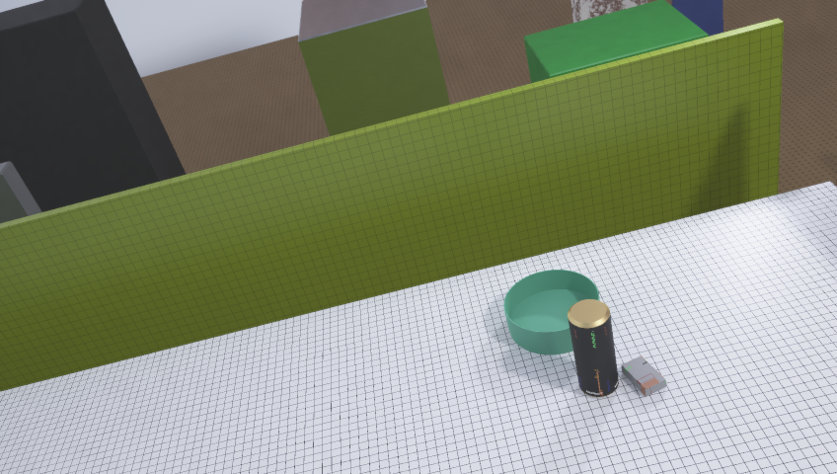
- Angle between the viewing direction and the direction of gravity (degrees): 56°
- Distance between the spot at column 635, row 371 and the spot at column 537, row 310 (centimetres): 20.1 centimeters
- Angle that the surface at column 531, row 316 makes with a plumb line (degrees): 90°
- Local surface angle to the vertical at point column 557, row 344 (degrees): 1°
